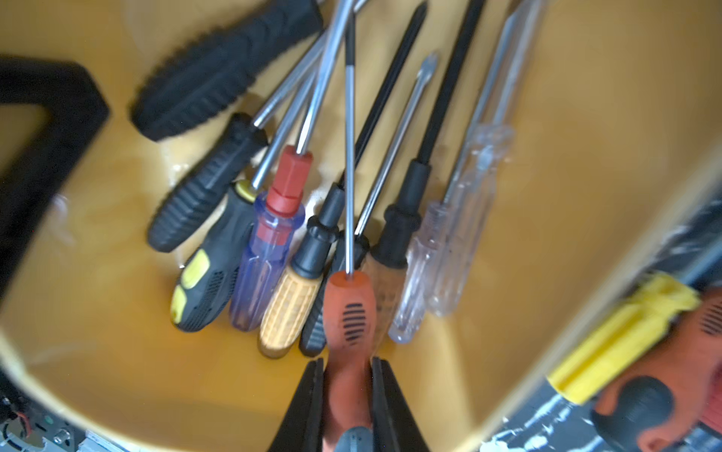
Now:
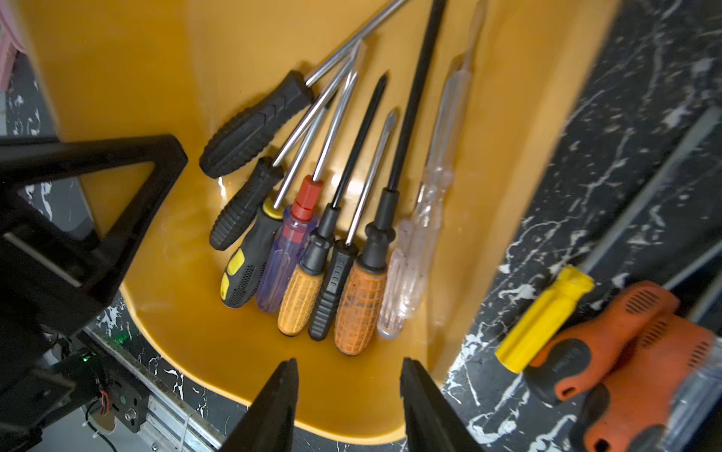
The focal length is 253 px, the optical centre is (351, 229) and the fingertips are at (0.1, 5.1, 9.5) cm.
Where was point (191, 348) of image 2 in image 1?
[127, 405]
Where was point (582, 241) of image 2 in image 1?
[677, 240]
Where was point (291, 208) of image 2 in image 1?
[266, 197]
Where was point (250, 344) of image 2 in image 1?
[220, 375]
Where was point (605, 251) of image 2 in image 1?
[715, 255]
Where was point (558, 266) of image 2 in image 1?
[638, 272]
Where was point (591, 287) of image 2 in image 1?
[694, 304]
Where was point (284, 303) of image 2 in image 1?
[270, 318]
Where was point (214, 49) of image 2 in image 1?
out of view
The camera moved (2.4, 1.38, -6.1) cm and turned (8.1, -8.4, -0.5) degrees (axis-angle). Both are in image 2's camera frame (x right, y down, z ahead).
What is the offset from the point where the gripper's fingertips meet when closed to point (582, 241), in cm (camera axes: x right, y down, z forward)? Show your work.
Same point in image 1: (677, 240)
Lens distortion: small
With the camera's turn undone = (677, 240) rotated by (-8.1, 8.4, 0.5) degrees = (808, 288)
Disparity in x = 808 - 582 = 226 px
Pixels from centre = 808 - 351 = 457 px
Depth = (focal length * move right - pixels from centre * move ahead) / disparity = (253 * 2.4 - 457 * (-6.1)) / 226 = (607.2 - (-2787.7)) / 226 = 3394.9 / 226 = 15.0 cm
Right of the camera = (x - centre x) * depth / focal length = (582 - 351) * 15.0 / 253 = 13.7 cm
Down from the camera = (y - centre y) * depth / focal length = (241 - 229) * 15.0 / 253 = 0.7 cm
From the fingertips = (right, down, depth) - fingertips = (13.7, 0.7, 15.0) - (0.1, 5.1, 9.5) = (13.6, -4.4, 5.5) cm
Would the fingertips close on that exact spot? no
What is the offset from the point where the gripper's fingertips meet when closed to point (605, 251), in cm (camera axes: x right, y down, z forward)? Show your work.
Same point in image 1: (715, 255)
Lens distortion: small
With the camera's turn undone = (715, 255) rotated by (-8.1, 8.4, 0.5) degrees = (876, 310)
Disparity in x = 876 - 605 = 271 px
Pixels from centre = 876 - 351 = 525 px
Depth = (focal length * move right - pixels from centre * move ahead) / disparity = (253 * 2.4 - 525 * (-6.1)) / 271 = (607.2 - (-3202.5)) / 271 = 3809.7 / 271 = 14.1 cm
Right of the camera = (x - centre x) * depth / focal length = (605 - 351) * 14.1 / 253 = 14.2 cm
Down from the camera = (y - centre y) * depth / focal length = (251 - 229) * 14.1 / 253 = 1.2 cm
From the fingertips = (right, down, depth) - fingertips = (14.2, 1.2, 14.1) - (0.1, 5.1, 9.5) = (14.1, -3.9, 4.6) cm
Would the fingertips close on that exact spot? no
